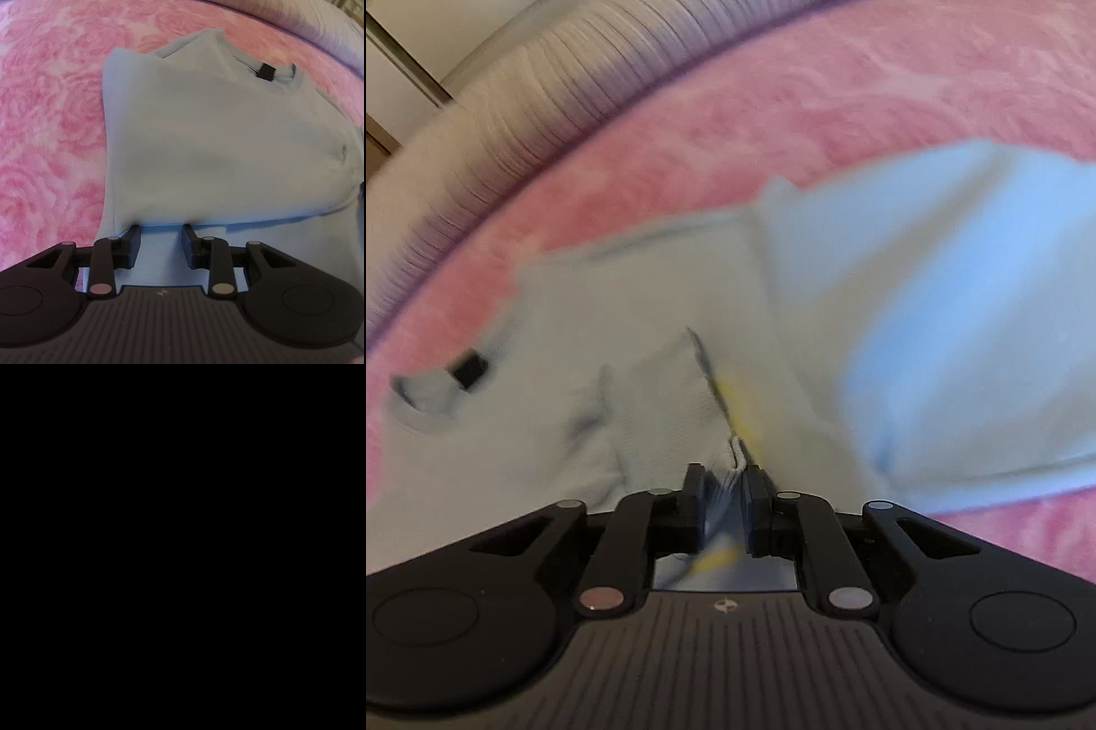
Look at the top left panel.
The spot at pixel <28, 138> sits 7 inches from the camera.
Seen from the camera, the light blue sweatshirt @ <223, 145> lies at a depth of 7 inches.
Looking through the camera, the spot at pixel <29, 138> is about 7 inches away.
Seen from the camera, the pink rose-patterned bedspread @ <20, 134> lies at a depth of 7 inches.
